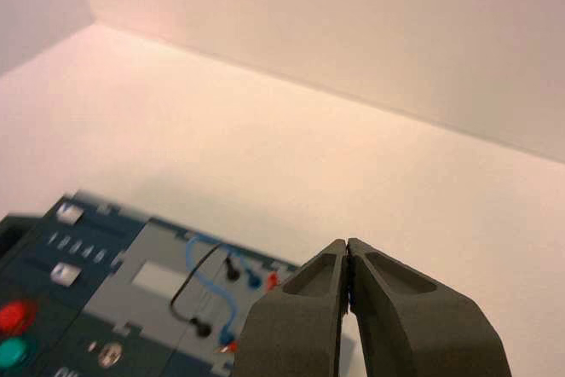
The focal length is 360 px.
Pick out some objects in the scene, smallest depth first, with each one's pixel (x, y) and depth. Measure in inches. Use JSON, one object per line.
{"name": "blue cable", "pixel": [226, 337], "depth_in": 12.4}
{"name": "black cable", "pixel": [204, 329], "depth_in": 12.5}

